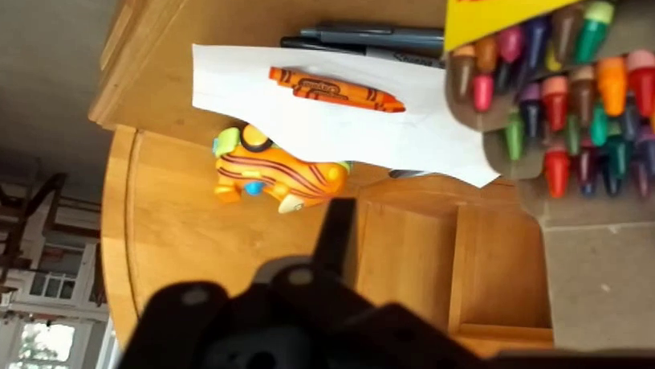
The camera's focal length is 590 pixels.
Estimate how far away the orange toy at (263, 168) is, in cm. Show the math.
Physical size ≈ 11.5 cm
Endpoints: (214, 157), (344, 186)
Size in the image = √((344 - 214)² + (186 - 157)²) = 133 px
Distance from the camera = focal length · physical size / size in the image = 590 · 11.5 / 133 = 51.0 cm
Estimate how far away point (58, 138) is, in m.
3.57
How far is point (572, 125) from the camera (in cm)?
16.0
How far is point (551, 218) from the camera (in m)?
0.19
